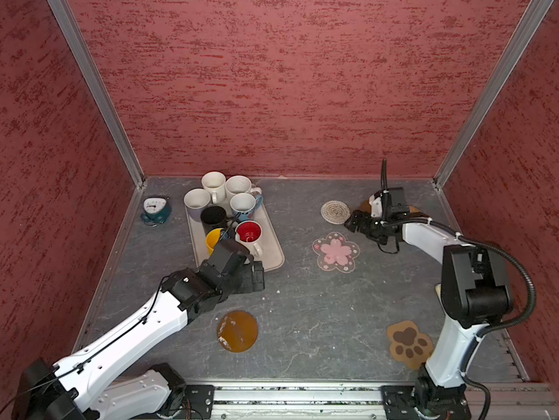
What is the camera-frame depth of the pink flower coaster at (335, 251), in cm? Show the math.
Opposite edges: (312, 247), (358, 255)
Real size ~ 15.1 cm
Size in the image = sqrt((358 - 312)**2 + (255 - 247)**2) = 47 px
Focal length ~ 320 px
Depth = focal length * real size / size in the image = 320 * 15.1 / 47 = 102.8 cm
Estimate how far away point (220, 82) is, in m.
0.955
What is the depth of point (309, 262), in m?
1.008
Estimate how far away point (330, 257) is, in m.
1.016
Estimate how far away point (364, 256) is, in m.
1.022
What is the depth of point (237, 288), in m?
0.686
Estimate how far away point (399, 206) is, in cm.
80.7
